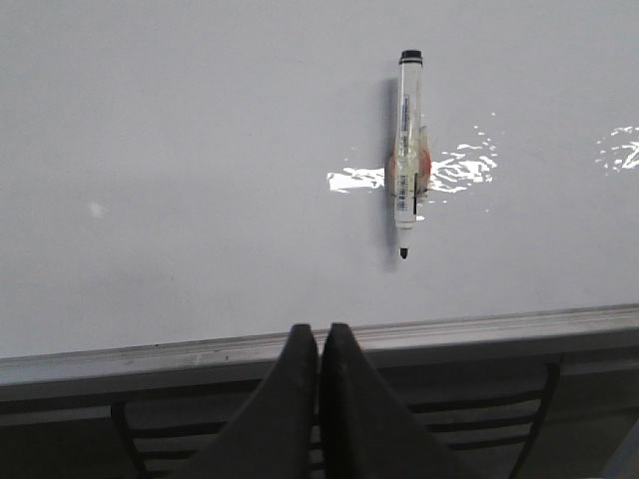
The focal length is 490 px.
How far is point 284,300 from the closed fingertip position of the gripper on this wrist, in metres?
0.235

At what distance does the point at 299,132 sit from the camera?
1.112 feet

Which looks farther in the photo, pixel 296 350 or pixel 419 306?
pixel 419 306

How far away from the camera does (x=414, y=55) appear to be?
0.313 metres

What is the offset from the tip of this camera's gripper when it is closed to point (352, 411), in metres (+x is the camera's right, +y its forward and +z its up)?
(0.006, -0.039, 0.003)

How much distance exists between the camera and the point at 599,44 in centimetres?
34.4

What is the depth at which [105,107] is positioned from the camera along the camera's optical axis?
1.084ft

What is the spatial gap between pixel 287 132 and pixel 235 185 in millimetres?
51

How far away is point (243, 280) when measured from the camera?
13.63 inches

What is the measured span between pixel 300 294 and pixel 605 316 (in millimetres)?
222

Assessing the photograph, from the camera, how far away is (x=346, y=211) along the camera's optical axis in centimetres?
34.5

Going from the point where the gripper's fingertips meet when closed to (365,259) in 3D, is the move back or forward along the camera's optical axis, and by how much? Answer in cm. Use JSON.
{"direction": "forward", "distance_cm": 23.3}

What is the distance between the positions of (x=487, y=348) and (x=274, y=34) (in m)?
0.270

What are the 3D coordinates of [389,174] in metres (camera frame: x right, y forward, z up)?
(0.048, 0.337, 0.031)

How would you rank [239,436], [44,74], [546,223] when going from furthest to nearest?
[546,223]
[44,74]
[239,436]

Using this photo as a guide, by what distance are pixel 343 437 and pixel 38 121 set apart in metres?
0.333

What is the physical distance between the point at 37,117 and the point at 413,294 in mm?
283

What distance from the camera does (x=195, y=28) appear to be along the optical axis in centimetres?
32.9

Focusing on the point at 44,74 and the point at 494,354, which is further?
the point at 494,354

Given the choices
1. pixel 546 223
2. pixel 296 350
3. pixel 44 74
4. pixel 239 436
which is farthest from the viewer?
pixel 546 223

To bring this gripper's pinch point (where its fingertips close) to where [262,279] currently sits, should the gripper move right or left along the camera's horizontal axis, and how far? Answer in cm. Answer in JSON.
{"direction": "left", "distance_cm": 4.1}

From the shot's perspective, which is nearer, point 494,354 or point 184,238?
point 184,238

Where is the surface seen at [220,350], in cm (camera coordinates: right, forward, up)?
(-7.1, 34.9, -9.3)

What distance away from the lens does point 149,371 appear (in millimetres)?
344

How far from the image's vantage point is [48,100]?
32.8cm

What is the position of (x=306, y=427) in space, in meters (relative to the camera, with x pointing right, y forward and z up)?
(-0.002, 0.074, -0.031)

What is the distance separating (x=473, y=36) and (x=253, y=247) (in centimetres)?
21.0
